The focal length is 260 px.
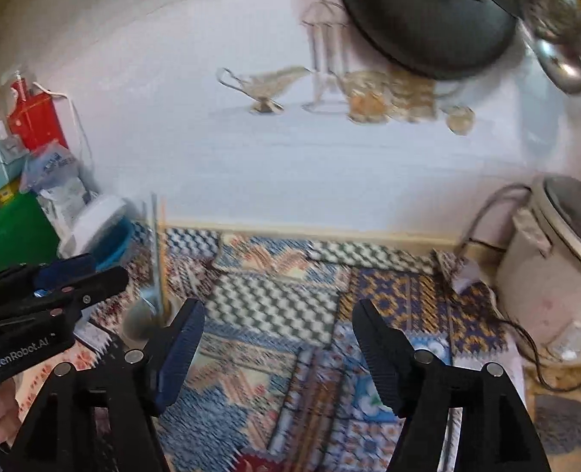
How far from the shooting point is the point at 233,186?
452mm

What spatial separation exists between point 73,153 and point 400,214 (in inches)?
28.81

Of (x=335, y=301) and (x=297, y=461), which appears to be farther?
(x=335, y=301)

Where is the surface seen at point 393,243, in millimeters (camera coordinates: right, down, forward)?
(182, 14, 442)

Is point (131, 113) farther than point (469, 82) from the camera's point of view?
Yes

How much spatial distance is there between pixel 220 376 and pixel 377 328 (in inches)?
11.64

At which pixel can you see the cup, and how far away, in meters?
[140,319], 0.306 meters

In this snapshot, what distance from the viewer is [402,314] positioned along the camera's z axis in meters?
0.365

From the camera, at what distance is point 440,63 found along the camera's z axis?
21.7 cm

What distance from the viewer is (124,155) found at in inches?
17.64

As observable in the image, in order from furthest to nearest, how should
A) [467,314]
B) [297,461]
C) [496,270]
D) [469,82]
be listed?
[496,270] > [467,314] > [469,82] > [297,461]

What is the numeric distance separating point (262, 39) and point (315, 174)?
0.220 meters

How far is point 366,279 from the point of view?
427mm

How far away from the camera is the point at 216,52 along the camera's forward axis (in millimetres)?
300

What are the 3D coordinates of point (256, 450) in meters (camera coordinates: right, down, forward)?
(-0.036, 0.252, 0.234)

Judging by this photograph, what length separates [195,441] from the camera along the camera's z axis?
239 millimetres

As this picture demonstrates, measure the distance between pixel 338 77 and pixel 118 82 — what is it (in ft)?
1.246

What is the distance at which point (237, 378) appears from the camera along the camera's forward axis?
1.019 feet
